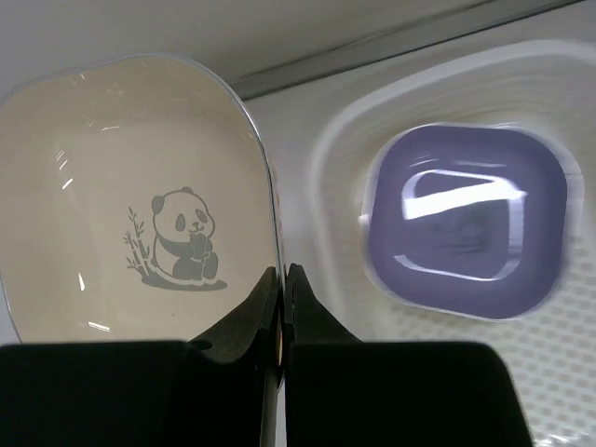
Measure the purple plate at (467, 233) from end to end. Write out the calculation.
True size ≈ 15.4 cm
Edge pixels: (459, 313), (473, 127)
Size in pixels = √((473 − 459)² + (313 − 127)²) = 187 px
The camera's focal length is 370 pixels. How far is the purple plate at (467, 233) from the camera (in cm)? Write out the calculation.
Distance from the camera = focal length × true size / size in pixels = 370 × 15.4 / 187 = 30.5 cm
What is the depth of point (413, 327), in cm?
33.2
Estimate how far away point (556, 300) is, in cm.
30.4
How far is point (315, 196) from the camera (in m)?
0.374
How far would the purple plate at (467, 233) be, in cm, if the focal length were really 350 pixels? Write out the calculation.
Distance from the camera = focal length × true size / size in pixels = 350 × 15.4 / 187 = 28.8 cm
